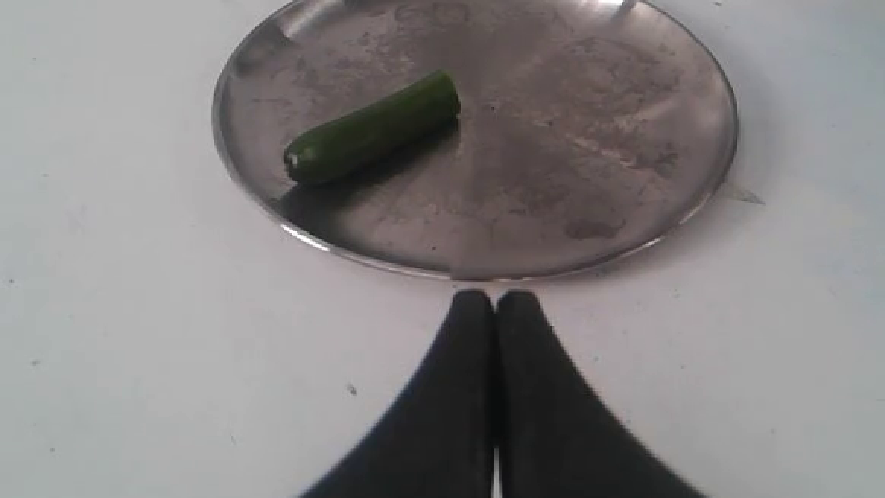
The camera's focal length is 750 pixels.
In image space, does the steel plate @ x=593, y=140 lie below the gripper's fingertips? no
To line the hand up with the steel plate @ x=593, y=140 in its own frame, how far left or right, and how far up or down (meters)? right 0.052 m and down 0.055 m
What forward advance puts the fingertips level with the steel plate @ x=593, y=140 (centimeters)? 24.6 cm
